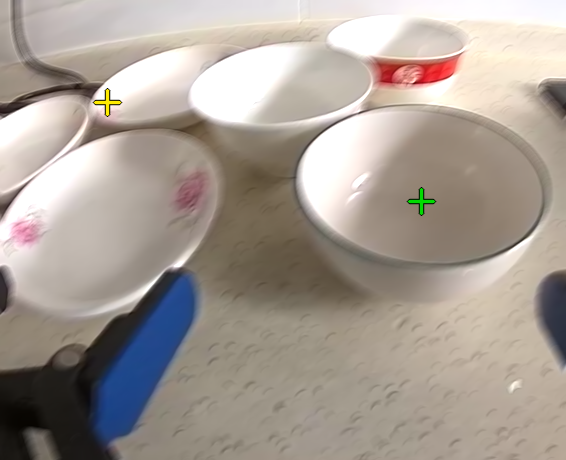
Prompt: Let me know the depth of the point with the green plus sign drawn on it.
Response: The depth at the point with the green plus sign drawn on it is 19.0 cm.

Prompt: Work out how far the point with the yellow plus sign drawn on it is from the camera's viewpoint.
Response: In this image, the depth of the point with the yellow plus sign drawn on it is roughly 33.5 cm.

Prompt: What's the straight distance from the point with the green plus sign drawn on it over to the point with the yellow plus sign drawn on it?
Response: As the crow flies, the point with the green plus sign drawn on it to the point with the yellow plus sign drawn on it is 29.3 cm.

